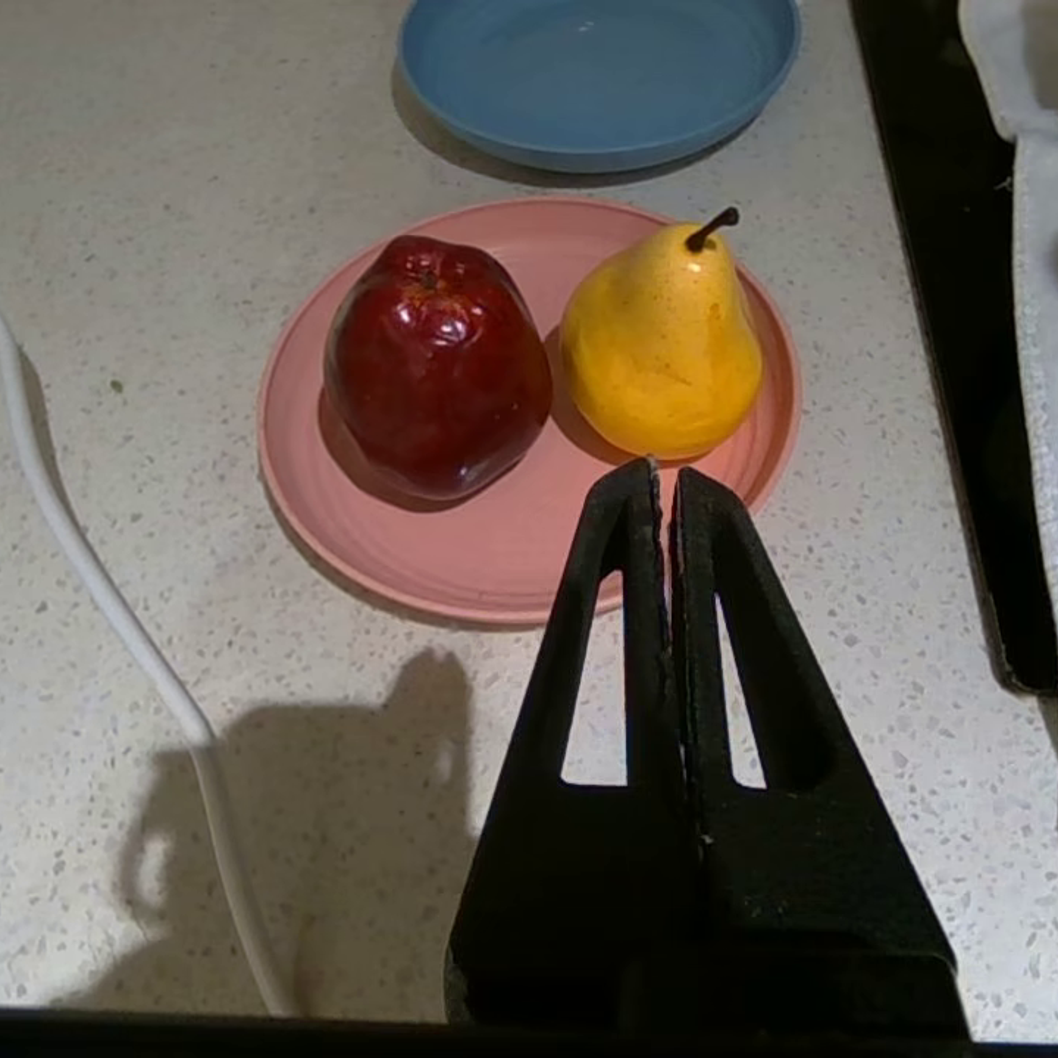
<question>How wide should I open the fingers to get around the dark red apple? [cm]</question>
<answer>6.6</answer>
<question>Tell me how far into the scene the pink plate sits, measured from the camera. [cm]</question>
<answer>32.6</answer>
